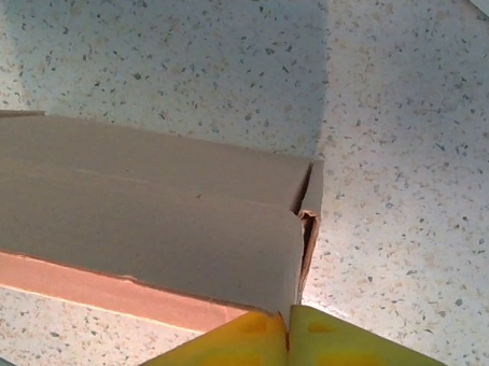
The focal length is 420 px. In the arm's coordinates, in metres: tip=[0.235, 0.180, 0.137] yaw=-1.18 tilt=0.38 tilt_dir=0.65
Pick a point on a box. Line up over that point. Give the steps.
Box: at (177, 231)
Spot straight below the gripper: (312, 217)
Gap right in the image ≈ -0.029 m
Gap up in the image ≈ 0.019 m (measured in the arm's xy plane; from this camera angle, the point appears below the landing spot)
Image right, in the arm's axes = (cos(yaw), sin(yaw)) = (cos(-1.18), sin(-1.18)) = (0.381, -0.925)
Image up, in the arm's axes = (-sin(yaw), cos(yaw)) = (0.925, 0.381)
Move = gap right * image right + gap up * image up = -0.029 * (0.381, -0.925) + 0.019 * (0.925, 0.381) = (0.007, 0.034) m
New position = tip + move = (0.235, 0.180) + (0.007, 0.034) = (0.242, 0.214) m
Length of the move = sqrt(0.007^2 + 0.034^2) = 0.035 m
Lined up to begin with (within 0.02 m)? 0.035 >= 0.02, so no
